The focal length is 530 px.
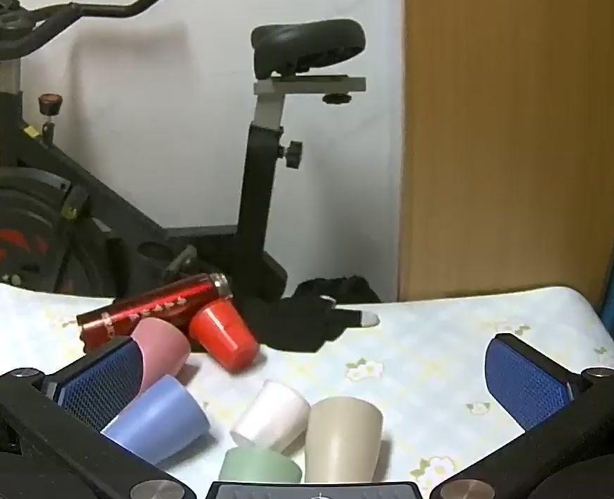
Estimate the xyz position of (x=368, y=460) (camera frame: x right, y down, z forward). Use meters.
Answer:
(0.055, 0.195, 0.458)

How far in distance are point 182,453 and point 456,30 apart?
1.787ft

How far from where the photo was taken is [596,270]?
711 millimetres

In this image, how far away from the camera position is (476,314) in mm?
692

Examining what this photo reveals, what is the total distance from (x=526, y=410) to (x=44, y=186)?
3.398 ft

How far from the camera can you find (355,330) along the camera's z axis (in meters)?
0.688

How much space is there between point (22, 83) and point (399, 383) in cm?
116.3

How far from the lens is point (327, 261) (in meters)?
1.388

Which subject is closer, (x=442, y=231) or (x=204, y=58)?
(x=442, y=231)

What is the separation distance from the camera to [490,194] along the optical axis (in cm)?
64.3

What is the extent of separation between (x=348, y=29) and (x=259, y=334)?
49.0 cm

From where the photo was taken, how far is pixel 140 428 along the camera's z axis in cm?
48.3

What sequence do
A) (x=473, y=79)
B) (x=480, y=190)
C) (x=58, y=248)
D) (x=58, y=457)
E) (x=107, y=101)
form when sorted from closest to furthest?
(x=58, y=457), (x=473, y=79), (x=480, y=190), (x=58, y=248), (x=107, y=101)

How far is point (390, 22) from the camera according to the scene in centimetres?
104.7

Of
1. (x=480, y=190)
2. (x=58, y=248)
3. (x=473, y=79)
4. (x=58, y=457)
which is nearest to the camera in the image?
(x=58, y=457)

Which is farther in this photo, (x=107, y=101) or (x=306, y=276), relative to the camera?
(x=306, y=276)

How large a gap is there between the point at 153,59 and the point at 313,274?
0.689m

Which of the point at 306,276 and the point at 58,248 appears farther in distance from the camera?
the point at 306,276

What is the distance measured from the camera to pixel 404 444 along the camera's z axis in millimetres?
520

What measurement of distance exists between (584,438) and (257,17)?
1128 mm

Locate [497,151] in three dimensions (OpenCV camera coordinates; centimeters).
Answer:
(23.3, -11.8, 60.9)

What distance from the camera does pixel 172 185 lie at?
49.89 inches

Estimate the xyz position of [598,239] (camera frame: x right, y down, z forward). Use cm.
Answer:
(42.1, -0.9, 68.2)
